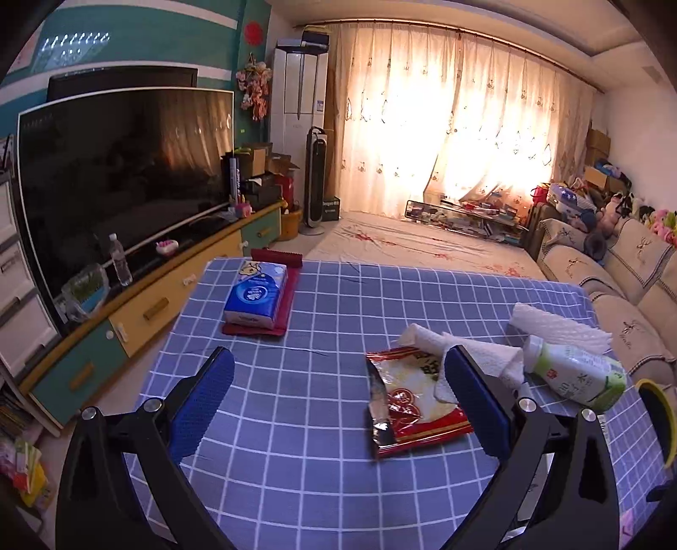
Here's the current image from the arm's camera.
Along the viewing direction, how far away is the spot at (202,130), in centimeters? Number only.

129.5

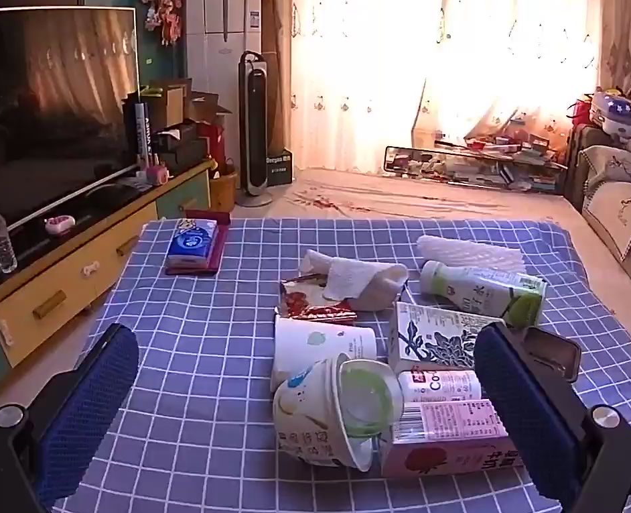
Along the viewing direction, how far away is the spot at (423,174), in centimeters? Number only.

264.3

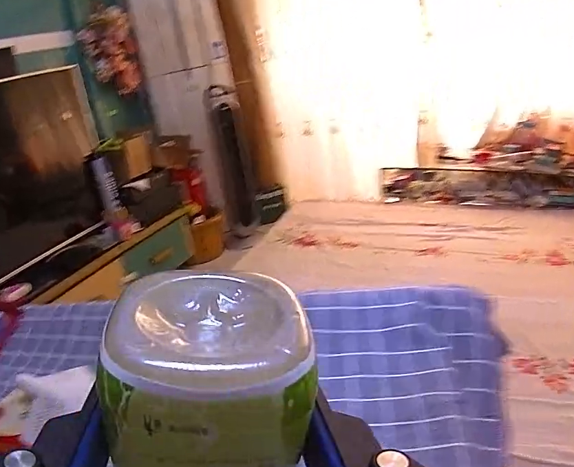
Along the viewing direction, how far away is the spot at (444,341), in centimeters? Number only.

37.2

